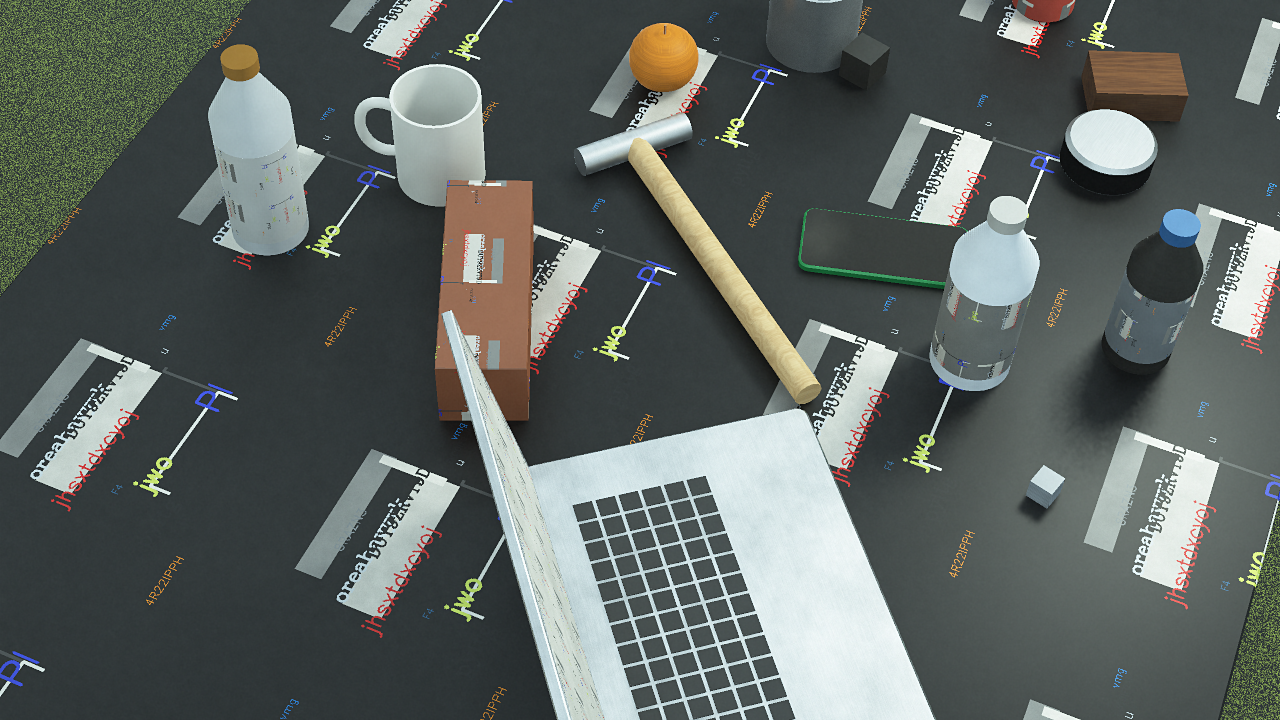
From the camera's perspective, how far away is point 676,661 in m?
1.44

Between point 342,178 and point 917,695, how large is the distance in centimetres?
71.5

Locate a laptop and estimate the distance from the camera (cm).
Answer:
(695,574), 148.5 cm

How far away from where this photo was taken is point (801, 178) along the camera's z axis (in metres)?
1.77

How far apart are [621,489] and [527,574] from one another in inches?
12.09

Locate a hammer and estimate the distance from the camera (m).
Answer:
(700, 240), 1.685 m

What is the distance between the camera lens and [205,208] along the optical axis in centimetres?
172.5

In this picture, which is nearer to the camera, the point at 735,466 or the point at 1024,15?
the point at 735,466

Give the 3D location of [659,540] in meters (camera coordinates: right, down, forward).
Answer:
(0.015, 0.142, 1.503)

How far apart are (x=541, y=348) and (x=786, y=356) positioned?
0.21 m

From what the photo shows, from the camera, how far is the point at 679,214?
1.71 meters

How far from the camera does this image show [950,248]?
1708mm

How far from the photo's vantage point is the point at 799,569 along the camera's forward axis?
1491mm

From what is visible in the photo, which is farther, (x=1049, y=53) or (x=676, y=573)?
(x=1049, y=53)

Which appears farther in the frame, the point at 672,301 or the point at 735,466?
the point at 672,301

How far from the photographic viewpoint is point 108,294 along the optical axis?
5.446 feet

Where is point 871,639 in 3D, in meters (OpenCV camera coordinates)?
(0.176, 0.213, 1.454)

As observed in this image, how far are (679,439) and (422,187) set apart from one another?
0.35m

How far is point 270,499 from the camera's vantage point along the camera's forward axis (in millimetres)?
1532
